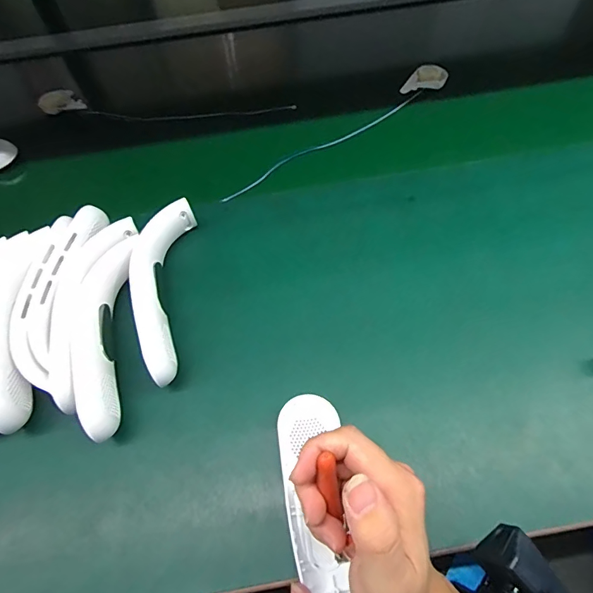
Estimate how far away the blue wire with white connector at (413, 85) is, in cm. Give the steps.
Endpoints: (220, 201), (447, 71)
Physical span ≈ 34.9 cm
Span in the image = sqrt((447 - 220)^2 + (201 - 71)^2) = 262 px
Focal length ≈ 410 px
Distance = focal length * physical span / span in the image = 410 * 34.9 / 262 = 54.6 cm
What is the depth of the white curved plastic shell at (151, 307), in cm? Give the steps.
Endpoints: (180, 198), (156, 384)
Physical span ≈ 18.6 cm
Span in the image = sqrt((180 - 156)^2 + (384 - 198)^2) = 188 px
Distance = focal length * physical span / span in the image = 410 * 18.6 / 188 = 40.6 cm
